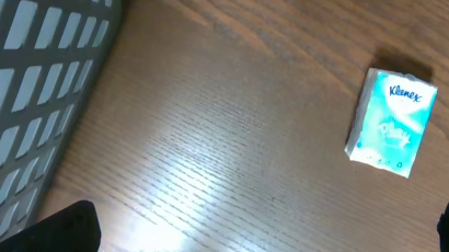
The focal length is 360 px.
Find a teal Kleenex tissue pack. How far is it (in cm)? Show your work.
Location: (398, 96)
Endpoints: (375, 166), (405, 74)
Apparent span = sqrt((405 - 375)^2 + (166 - 74)^2) = 97 px
Real span: about 7.4 cm
Depth = focal length * real span / apparent span = 360 * 7.4 / 97 = 27.5 cm
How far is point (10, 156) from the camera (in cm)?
20.4
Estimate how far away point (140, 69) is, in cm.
30.7
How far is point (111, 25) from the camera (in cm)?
27.3
